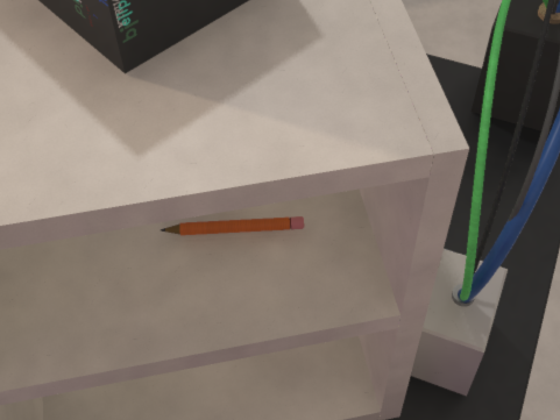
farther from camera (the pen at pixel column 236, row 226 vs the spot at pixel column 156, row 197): The pen at pixel column 236, row 226.
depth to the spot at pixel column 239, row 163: 369 mm.
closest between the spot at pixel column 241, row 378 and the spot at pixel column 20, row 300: The spot at pixel column 20, row 300.
